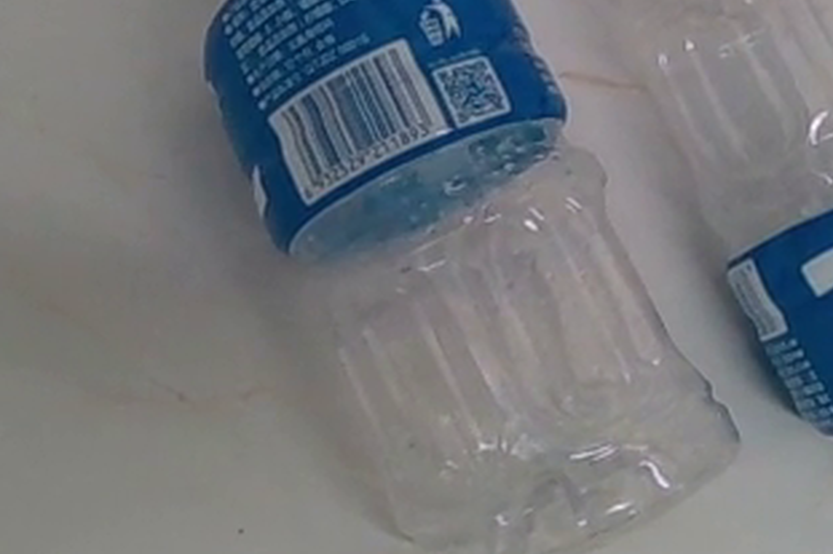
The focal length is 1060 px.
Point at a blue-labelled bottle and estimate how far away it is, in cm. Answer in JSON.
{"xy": [534, 413], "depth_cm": 17.5}
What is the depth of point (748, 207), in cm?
24.8
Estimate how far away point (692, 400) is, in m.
0.181
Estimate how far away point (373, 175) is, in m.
0.185
